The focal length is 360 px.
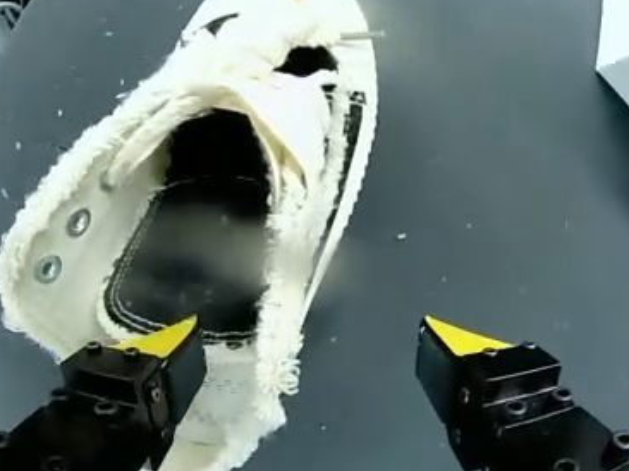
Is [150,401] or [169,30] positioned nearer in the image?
[150,401]

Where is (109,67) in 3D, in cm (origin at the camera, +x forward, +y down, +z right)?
(16.2, -9.0, -11.4)

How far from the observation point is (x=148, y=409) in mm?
70

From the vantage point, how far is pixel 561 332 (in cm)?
20.8

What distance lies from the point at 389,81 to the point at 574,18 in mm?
181

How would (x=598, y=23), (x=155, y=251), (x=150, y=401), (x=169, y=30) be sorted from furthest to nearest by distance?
1. (x=598, y=23)
2. (x=169, y=30)
3. (x=155, y=251)
4. (x=150, y=401)

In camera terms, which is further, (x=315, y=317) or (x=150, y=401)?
(x=315, y=317)

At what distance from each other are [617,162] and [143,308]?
0.310 metres

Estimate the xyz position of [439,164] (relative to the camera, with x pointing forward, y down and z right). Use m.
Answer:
(0.187, -0.038, 0.068)

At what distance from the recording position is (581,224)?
0.202 metres

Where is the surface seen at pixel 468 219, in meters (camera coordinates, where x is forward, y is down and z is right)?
(0.192, -0.008, 0.086)

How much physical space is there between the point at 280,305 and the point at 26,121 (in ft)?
0.642

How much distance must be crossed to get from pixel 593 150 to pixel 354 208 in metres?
0.185

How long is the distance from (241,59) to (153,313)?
0.079 metres

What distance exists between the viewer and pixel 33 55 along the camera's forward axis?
154mm

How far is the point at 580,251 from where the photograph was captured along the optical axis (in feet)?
0.668

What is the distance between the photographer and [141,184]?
12.0 centimetres

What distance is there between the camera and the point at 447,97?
0.184 metres

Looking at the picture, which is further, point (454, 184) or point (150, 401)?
point (454, 184)

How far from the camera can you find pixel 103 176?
0.312 feet

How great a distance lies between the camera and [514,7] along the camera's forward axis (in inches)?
7.19

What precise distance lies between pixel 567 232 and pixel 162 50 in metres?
0.273

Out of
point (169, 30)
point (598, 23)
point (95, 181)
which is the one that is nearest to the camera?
point (95, 181)
